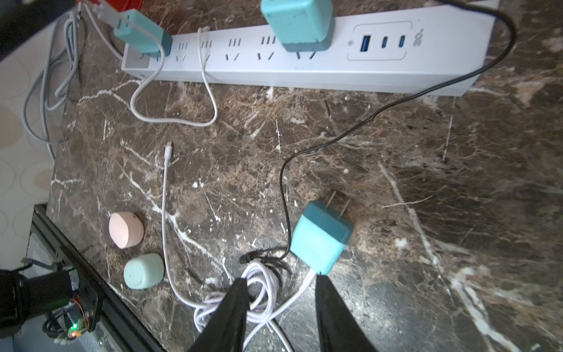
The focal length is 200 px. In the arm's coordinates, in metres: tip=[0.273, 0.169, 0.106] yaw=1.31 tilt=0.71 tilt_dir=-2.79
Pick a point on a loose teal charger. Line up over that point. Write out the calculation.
Loose teal charger: at (321, 236)
Going straight down, the gripper lands at: (320, 251)
Error right in the image: about 0.001 m
Error up in the image: about 0.012 m
Image right, in the arm's axes = (cos(yaw), sin(yaw)) = (cos(1.31), sin(1.31)) = (0.258, 0.966)
Image up, in the arm's axes = (-sin(yaw), cos(yaw)) = (-0.966, 0.258)
Move = error right * image right + error up * image up = 0.001 * (0.258, 0.966) + 0.012 * (-0.966, 0.258) = (-0.011, 0.004) m
Goal = tip + move = (0.273, 0.169) + (-0.011, 0.004) = (0.262, 0.173) m
Length of the move = sqrt((-0.011)^2 + 0.004^2) = 0.012 m
Lined up already (within 0.02 m)? 0.012 < 0.02, so yes
